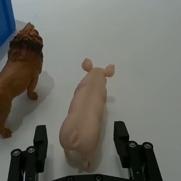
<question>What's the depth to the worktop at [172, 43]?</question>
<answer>11.9 inches</answer>
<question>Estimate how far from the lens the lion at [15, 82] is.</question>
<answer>7.0 inches</answer>
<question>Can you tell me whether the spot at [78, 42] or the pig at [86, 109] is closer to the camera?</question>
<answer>The pig at [86, 109]</answer>
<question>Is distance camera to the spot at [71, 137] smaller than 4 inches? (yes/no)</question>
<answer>No</answer>
